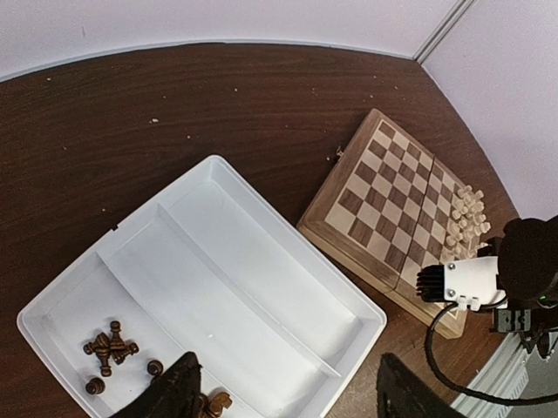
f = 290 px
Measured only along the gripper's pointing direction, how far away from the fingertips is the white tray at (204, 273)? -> 18.1 centimetres ahead.
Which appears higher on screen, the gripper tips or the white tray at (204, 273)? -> The white tray at (204, 273) is higher in the picture.
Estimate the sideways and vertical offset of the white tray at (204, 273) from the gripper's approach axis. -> It's 8.9 centimetres left and 8.8 centimetres down in the gripper's frame.
